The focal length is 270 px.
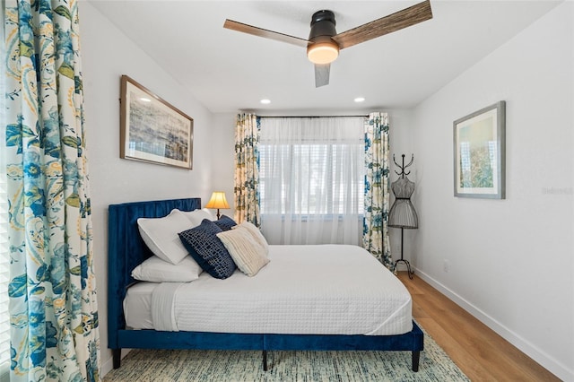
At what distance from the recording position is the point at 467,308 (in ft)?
9.37

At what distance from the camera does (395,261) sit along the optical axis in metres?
4.24

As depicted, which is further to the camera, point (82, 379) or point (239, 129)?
point (239, 129)

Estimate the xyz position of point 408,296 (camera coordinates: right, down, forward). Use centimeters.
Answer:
(86, 75, 191)

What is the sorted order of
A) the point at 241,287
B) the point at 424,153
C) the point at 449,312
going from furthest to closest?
the point at 424,153
the point at 449,312
the point at 241,287

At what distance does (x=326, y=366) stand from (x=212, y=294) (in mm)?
996

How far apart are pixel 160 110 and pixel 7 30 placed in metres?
1.45

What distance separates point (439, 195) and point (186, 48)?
332 cm

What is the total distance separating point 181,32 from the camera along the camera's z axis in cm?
215

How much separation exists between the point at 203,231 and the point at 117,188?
0.72 m

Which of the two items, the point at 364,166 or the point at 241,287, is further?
the point at 364,166

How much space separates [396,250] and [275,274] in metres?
2.78

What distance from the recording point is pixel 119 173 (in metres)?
2.09

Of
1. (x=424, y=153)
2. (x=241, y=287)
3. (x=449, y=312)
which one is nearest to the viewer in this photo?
(x=241, y=287)

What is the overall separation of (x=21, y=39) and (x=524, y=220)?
11.2 feet

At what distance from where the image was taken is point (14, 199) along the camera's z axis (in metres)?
1.22

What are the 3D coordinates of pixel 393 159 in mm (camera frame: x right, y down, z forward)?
(1691, -507, 4289)

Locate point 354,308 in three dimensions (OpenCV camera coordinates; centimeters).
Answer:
(47, 82, 188)

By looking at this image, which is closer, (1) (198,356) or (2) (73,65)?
(2) (73,65)

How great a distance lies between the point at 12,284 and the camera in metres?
1.21

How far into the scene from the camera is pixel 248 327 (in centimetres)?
188

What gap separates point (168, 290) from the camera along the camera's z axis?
75.8 inches

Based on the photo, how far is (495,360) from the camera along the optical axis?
2.06 meters
